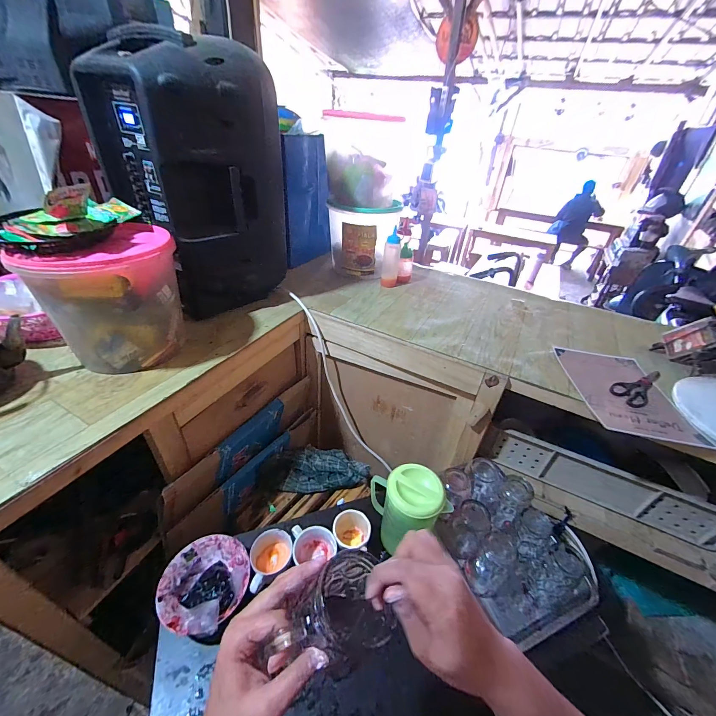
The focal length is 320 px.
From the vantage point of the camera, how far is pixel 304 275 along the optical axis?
1.132m

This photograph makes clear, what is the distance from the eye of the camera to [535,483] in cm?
92.0

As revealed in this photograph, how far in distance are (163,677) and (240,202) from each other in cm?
93.1

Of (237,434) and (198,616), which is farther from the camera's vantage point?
(237,434)

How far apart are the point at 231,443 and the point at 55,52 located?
120.2 centimetres

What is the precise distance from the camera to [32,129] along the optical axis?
0.851 m

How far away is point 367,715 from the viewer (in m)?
0.524

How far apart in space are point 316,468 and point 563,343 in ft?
2.596

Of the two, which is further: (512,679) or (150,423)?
(150,423)

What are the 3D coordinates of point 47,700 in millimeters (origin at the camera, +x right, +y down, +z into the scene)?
(-967, 1066, 1000)

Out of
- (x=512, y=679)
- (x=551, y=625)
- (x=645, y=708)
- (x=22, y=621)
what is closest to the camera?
(x=512, y=679)

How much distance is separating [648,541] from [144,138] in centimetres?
151.6

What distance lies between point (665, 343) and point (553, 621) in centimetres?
75.8

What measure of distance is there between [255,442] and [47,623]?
0.479m

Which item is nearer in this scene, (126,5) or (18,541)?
(18,541)

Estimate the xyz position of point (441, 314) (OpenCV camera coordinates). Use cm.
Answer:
(25.4, -13.2, 97.2)

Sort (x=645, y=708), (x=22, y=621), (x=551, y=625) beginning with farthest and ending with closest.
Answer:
(x=645, y=708) → (x=551, y=625) → (x=22, y=621)

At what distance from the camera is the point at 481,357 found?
0.801 m

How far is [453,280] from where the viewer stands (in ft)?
3.996

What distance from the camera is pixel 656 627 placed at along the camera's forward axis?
1.117 metres

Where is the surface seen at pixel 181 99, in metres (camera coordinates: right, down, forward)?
(-0.333, -0.487, 0.605)

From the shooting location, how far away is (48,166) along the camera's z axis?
2.956 feet

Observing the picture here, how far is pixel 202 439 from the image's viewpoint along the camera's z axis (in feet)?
2.460
